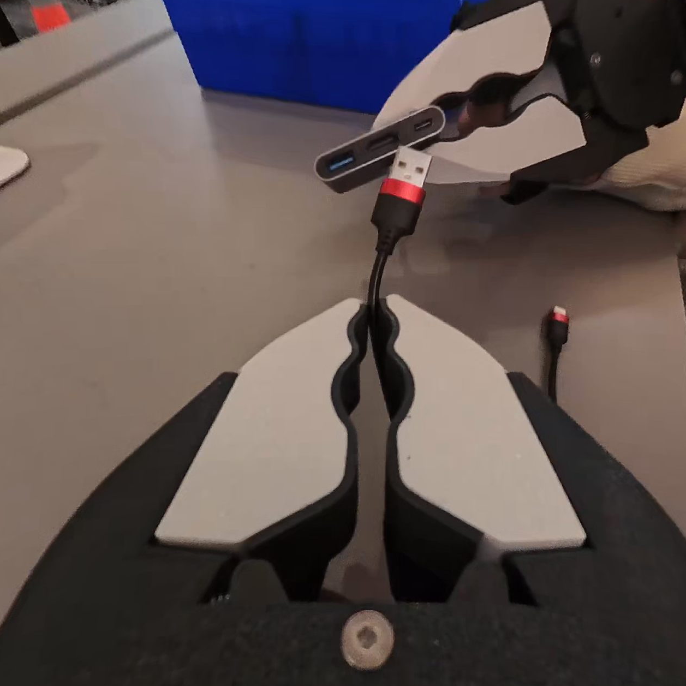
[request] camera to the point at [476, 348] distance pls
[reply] Approximately 0.101 meters.
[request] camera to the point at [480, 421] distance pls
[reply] Approximately 0.082 meters.
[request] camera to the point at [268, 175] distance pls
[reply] Approximately 0.351 meters.
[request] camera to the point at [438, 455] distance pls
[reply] Approximately 0.076 meters.
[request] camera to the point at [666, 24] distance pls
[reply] Approximately 0.189 meters.
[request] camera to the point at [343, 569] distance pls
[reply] Approximately 0.166 meters.
